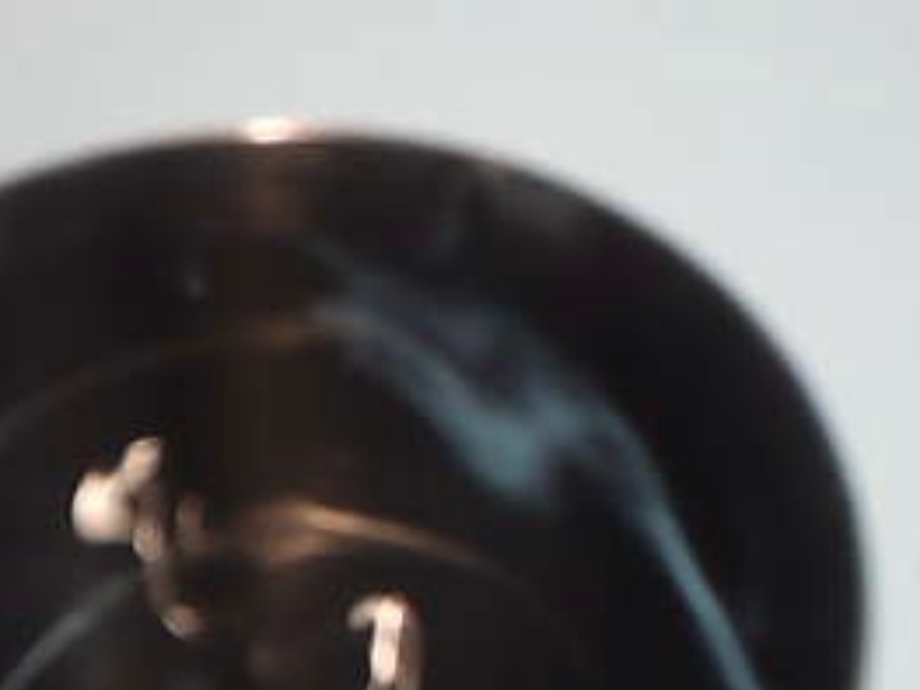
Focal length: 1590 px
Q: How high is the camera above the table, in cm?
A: 19.9 cm.
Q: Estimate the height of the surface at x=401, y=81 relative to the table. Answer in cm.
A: 0.0 cm.
